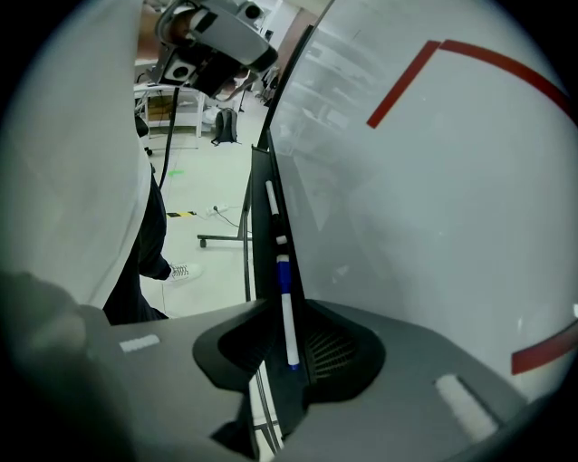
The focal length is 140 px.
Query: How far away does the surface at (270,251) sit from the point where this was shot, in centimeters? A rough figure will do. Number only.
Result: 16
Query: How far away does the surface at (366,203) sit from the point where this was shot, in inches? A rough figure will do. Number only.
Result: 3
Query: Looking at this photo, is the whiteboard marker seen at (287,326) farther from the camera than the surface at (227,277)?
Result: No
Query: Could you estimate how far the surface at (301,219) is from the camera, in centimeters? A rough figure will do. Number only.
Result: 15
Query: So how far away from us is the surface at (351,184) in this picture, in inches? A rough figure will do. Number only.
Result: 3
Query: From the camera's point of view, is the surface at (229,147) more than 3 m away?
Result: No
